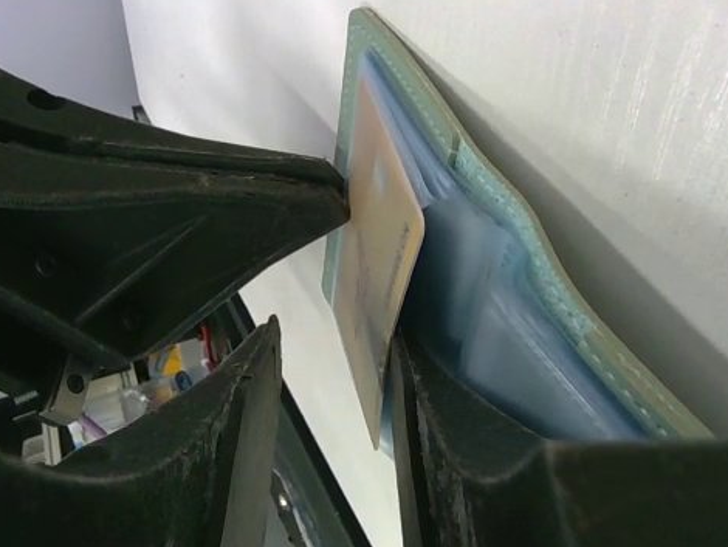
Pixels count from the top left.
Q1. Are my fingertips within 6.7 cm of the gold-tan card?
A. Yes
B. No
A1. A

